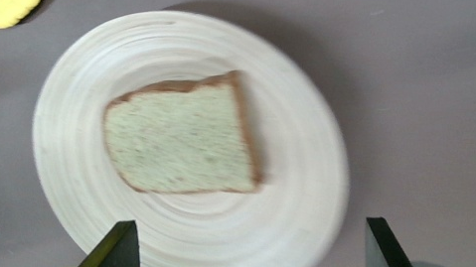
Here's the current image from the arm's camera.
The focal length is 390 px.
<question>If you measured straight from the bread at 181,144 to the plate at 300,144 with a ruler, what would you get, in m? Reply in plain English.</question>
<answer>It comes to 0.11 m.</answer>
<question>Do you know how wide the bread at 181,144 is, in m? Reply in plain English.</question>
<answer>It's about 0.14 m across.</answer>
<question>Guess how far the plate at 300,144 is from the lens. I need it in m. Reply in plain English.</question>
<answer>0.34 m, roughly.</answer>
